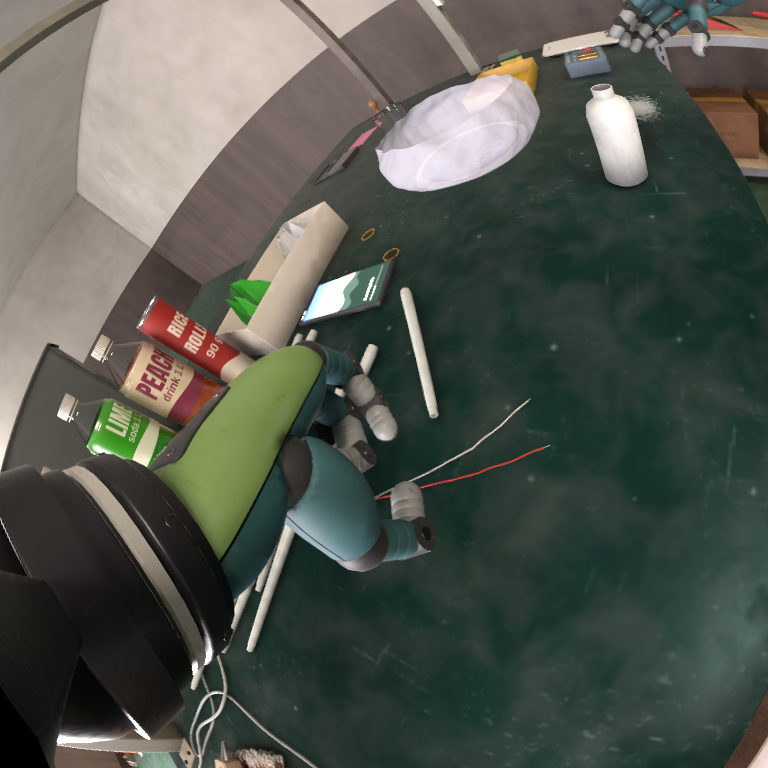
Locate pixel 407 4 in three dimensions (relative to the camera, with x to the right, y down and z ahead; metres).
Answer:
(0.112, -1.812, 0.944)

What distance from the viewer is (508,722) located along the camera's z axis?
0.134 metres

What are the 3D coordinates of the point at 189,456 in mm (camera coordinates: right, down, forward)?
(-49, 18, 78)

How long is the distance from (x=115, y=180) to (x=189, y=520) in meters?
5.153

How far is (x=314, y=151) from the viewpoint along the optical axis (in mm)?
2105

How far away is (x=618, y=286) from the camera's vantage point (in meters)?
0.231

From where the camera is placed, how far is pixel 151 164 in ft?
8.483

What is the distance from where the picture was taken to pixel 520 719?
0.131m

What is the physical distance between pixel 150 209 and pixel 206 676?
16.412ft

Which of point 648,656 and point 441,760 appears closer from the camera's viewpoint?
point 648,656

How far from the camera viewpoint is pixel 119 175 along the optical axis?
2844 mm

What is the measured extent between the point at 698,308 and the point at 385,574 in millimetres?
315

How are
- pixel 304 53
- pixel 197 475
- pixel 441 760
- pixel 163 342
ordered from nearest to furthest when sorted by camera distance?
pixel 197 475
pixel 441 760
pixel 163 342
pixel 304 53

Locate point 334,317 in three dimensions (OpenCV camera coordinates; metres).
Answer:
(-0.066, -0.089, 0.456)

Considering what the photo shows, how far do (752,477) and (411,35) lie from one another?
206.2 centimetres

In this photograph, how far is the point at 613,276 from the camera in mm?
238

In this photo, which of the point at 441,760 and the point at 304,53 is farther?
the point at 304,53

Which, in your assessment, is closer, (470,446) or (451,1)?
(470,446)

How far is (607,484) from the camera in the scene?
0.181m

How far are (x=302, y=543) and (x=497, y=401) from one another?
0.224 m

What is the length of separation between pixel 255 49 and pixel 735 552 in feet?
8.729

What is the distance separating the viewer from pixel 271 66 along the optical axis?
4.754 feet

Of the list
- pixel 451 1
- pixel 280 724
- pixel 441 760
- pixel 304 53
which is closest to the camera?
pixel 441 760
